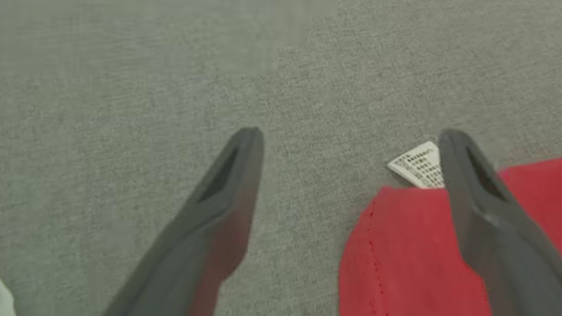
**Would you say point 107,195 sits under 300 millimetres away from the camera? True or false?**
True

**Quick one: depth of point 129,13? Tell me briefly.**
Around 224 millimetres.

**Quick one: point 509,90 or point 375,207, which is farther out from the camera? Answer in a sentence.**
Point 509,90 is further away.

